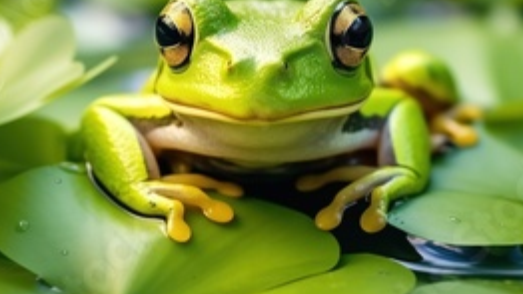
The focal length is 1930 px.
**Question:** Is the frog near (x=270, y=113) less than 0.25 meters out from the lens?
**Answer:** Yes.

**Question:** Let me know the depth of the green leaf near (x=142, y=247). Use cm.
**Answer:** 17.6 centimeters.

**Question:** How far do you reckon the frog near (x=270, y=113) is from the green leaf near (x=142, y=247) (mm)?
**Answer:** 17 millimeters.

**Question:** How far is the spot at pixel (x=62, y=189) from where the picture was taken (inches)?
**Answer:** 7.2 inches.

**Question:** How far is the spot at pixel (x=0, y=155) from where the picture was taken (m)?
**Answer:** 0.196 meters.

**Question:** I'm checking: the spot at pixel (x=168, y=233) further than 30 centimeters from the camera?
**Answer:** No.

